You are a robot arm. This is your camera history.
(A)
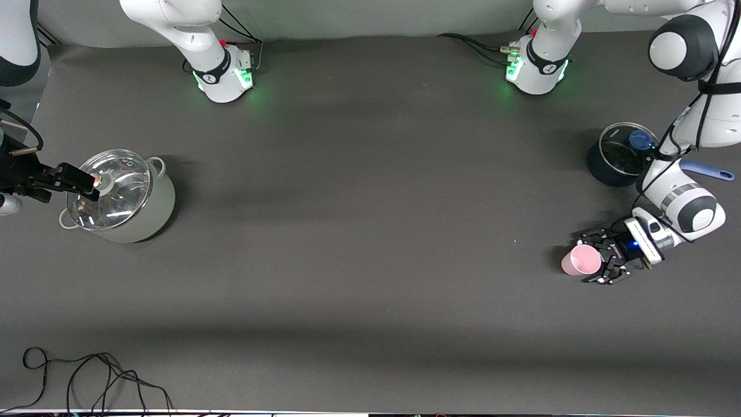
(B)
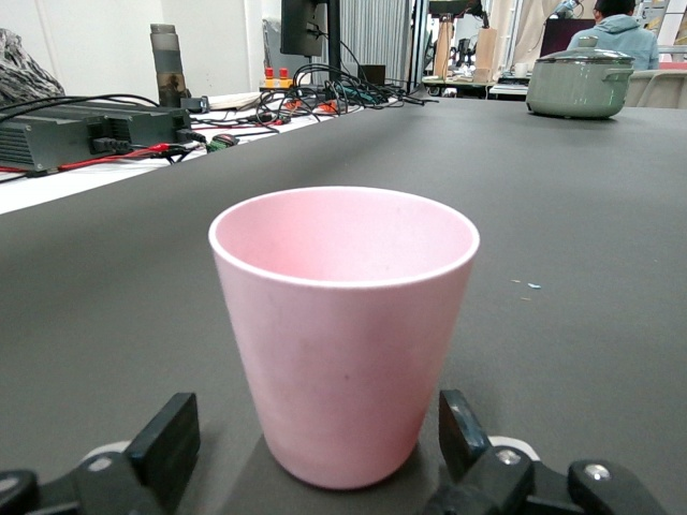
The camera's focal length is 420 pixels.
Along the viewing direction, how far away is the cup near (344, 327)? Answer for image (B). approx. 94 millimetres
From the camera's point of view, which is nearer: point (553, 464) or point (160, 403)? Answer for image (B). point (553, 464)
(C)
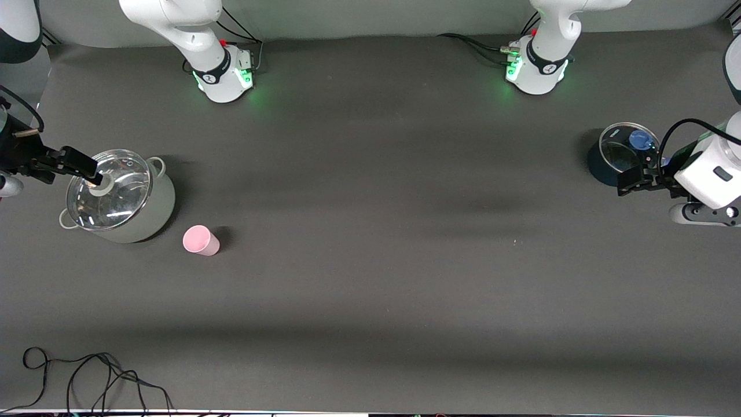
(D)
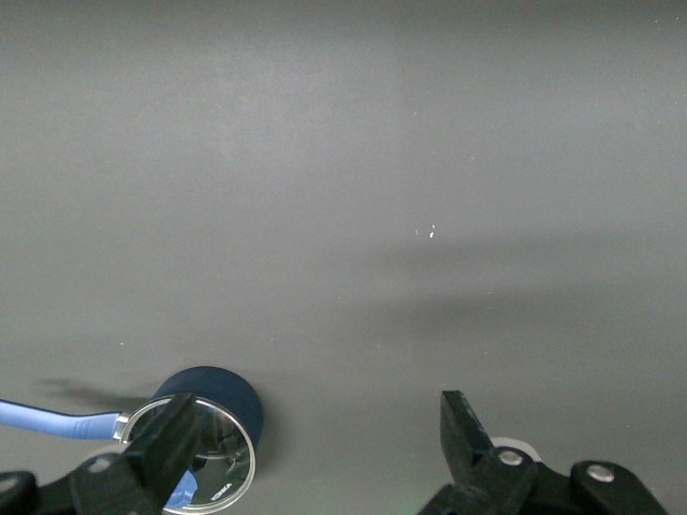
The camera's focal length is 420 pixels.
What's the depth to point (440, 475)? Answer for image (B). approx. 138 millimetres
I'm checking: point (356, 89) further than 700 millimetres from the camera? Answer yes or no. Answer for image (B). yes
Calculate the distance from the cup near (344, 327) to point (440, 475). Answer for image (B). approx. 79 millimetres
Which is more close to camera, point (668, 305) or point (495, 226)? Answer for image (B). point (668, 305)
